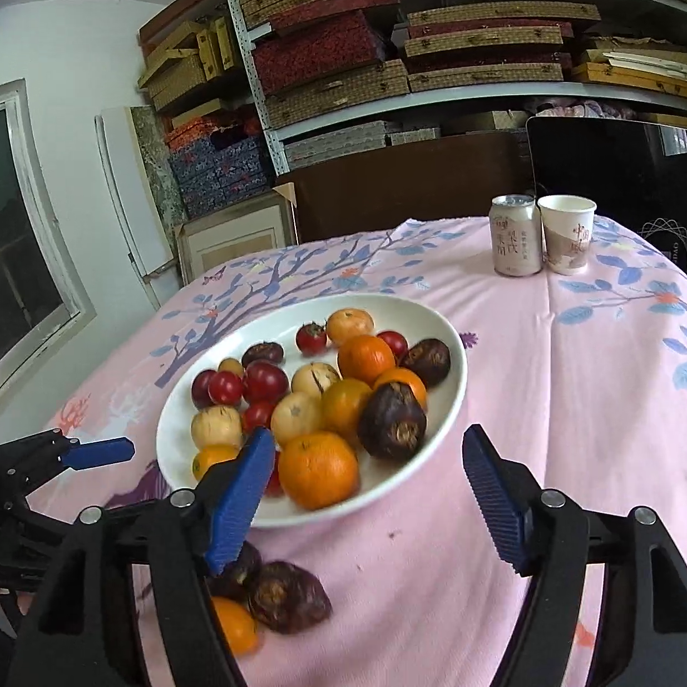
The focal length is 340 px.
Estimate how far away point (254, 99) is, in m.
1.020
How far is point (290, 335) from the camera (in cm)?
35.5
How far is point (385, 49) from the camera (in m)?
0.839
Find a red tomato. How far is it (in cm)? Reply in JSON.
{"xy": [223, 389], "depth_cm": 24.1}
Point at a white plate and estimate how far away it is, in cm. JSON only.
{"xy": [415, 321], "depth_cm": 30.1}
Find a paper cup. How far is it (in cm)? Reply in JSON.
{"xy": [567, 216], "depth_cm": 31.0}
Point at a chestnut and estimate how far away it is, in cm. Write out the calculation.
Pixel: (390, 429)
Endpoints: (382, 458), (404, 383)
Size in the image = sqrt((404 - 382)**2 + (458 - 383)**2) = 78 px
Actual size ~ 4.4 cm
Distance = focal length * actual size / size in the image = 340 * 4.4 / 78 = 19.2 cm
